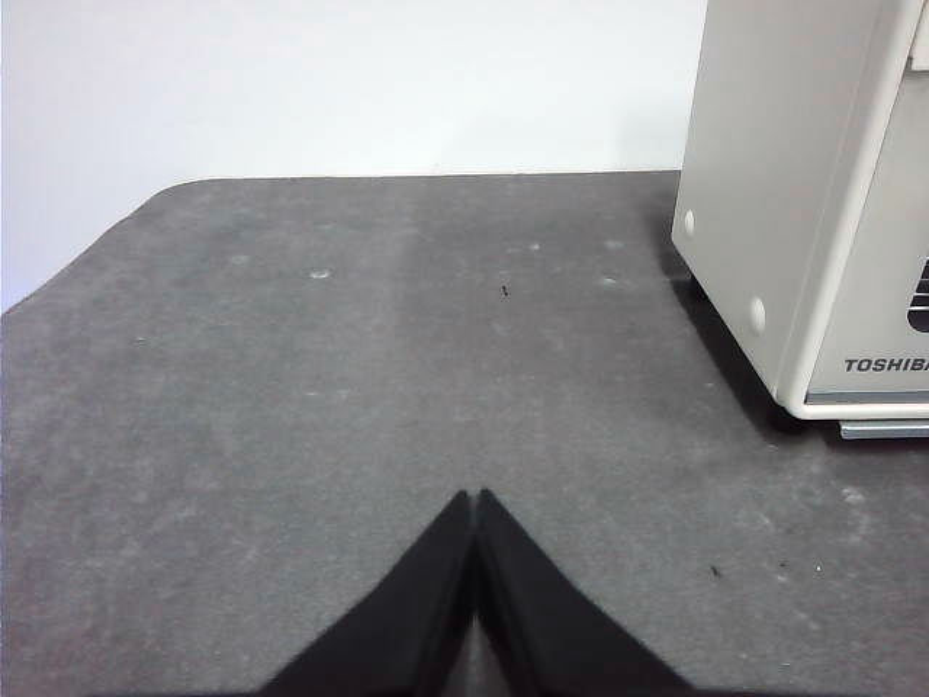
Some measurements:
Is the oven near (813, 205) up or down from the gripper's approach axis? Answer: up
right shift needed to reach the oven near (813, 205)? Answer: yep
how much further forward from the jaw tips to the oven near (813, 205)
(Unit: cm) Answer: 17.3 centimeters
